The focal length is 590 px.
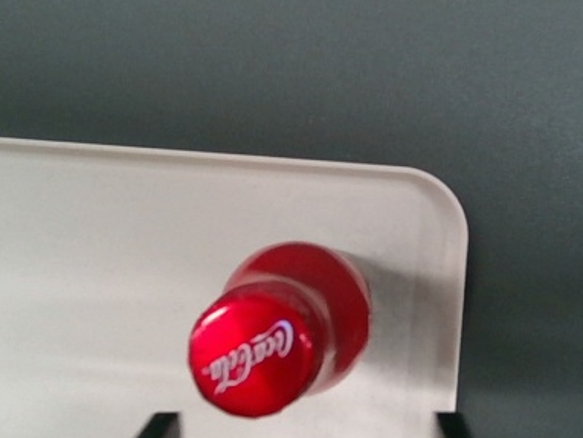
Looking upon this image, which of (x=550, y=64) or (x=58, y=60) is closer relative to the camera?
(x=550, y=64)

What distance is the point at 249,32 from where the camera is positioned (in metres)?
0.316

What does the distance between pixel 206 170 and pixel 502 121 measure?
0.156 m

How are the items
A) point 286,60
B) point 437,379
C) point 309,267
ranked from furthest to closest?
point 286,60
point 437,379
point 309,267

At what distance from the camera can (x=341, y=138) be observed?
1.007 feet

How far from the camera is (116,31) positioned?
0.323 metres

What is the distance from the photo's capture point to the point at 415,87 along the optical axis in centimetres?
30.5

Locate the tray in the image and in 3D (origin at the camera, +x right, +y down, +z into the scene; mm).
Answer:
(25, 249), at (-139, 16, 319)

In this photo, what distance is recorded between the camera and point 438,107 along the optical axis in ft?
0.994

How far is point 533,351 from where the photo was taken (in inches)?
11.38

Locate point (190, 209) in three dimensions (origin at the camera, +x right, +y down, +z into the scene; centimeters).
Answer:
(-5.2, -0.5, 31.2)

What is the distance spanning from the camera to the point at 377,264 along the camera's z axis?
0.299 m

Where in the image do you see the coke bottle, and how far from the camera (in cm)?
(278,333), 12.4 cm

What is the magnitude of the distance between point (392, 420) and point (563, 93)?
0.625 feet

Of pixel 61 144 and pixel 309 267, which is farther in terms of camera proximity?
pixel 61 144

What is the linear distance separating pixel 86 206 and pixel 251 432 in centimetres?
14.6

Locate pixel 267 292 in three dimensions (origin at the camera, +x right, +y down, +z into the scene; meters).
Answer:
(-0.005, 0.016, 0.129)

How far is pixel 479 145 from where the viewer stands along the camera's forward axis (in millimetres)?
299
